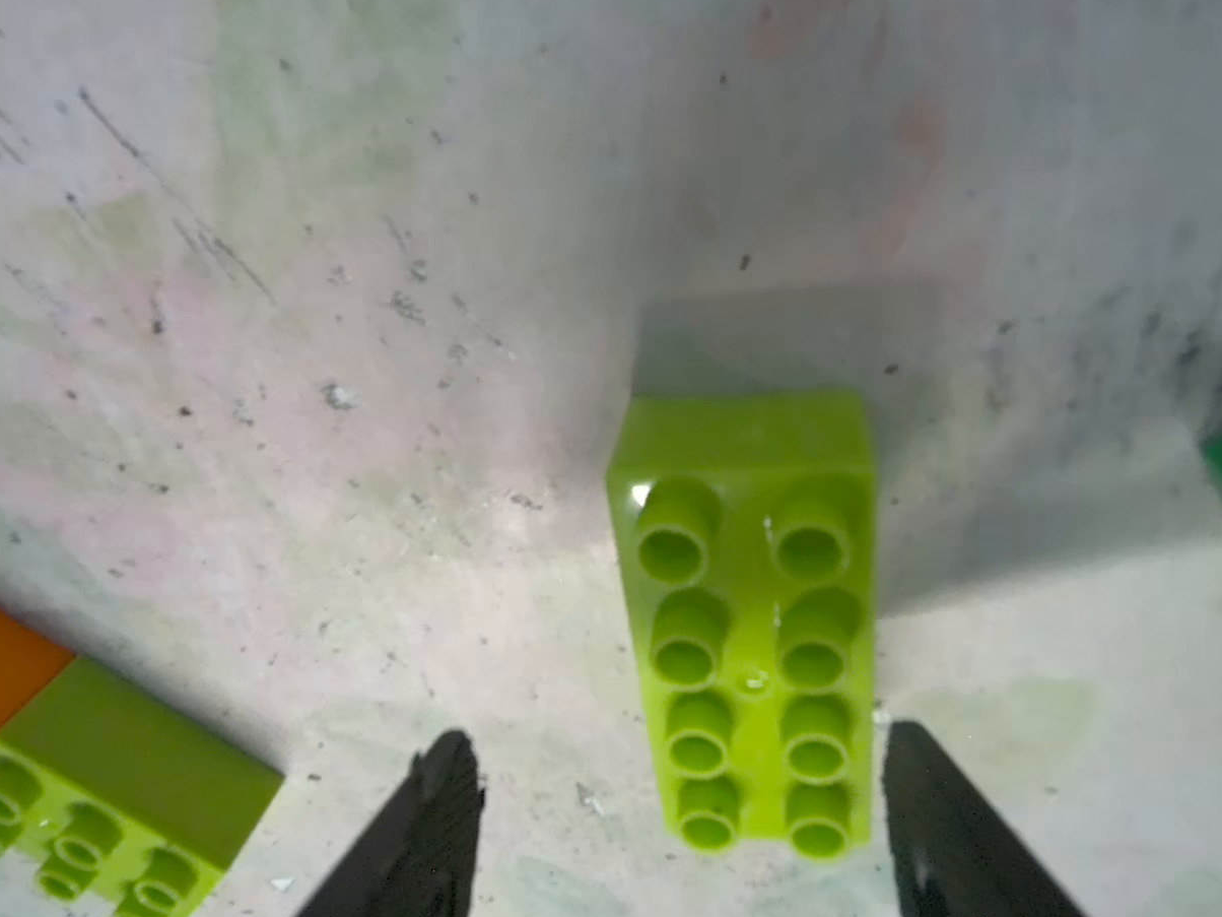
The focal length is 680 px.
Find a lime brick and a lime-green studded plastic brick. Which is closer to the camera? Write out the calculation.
Lime brick: at (110, 785), depth ~ 13.0 cm
Lime-green studded plastic brick: at (739, 480), depth ~ 8.1 cm
Compare the depths: 8.1 < 13.0
Closer to the camera: lime-green studded plastic brick
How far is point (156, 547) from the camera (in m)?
0.127
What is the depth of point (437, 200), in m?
0.092
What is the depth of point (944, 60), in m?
0.076
